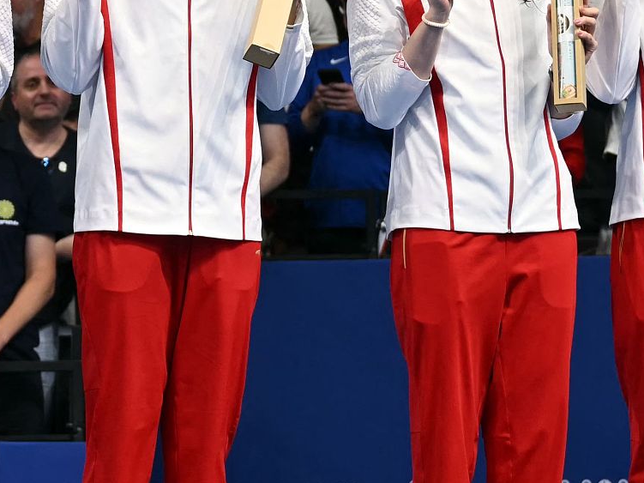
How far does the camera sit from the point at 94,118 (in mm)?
9371

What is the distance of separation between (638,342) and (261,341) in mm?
3720

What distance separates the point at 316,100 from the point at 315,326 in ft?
3.11

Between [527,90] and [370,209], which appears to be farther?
[370,209]

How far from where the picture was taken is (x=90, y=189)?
930 centimetres

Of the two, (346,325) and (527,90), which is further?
(346,325)

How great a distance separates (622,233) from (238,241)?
1054mm

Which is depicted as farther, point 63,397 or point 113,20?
point 63,397

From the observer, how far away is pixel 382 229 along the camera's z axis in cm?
1395

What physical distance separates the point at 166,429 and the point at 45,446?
3225mm

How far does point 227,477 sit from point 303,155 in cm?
176

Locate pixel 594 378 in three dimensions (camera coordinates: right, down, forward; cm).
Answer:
(85, 43, 1399)

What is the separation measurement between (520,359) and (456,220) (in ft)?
1.12

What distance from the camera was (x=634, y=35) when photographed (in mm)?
9854

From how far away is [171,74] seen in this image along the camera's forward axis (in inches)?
368

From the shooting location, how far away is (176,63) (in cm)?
935

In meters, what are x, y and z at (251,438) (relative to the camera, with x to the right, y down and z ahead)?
(-0.21, 0.59, 13.51)

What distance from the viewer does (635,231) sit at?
32.6ft

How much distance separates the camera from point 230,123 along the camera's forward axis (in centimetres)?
943

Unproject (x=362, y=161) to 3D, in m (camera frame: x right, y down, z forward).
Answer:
(0.13, -0.25, 14.11)

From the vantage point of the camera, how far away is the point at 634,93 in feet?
32.9
